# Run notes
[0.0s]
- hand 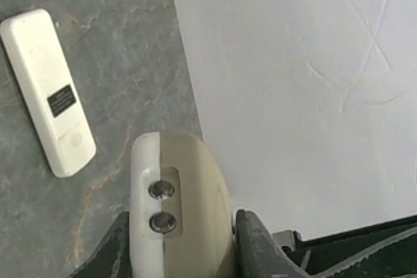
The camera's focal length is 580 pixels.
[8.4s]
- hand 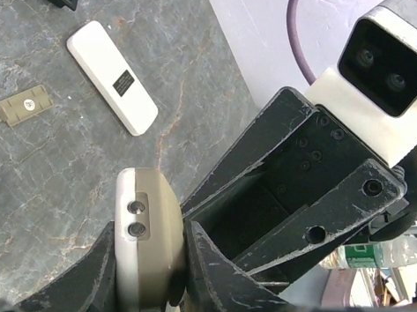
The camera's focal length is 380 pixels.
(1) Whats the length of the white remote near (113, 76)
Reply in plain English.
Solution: About 13.6 centimetres, I think.
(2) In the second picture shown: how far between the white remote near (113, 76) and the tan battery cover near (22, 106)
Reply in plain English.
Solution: It's about 11.7 centimetres.
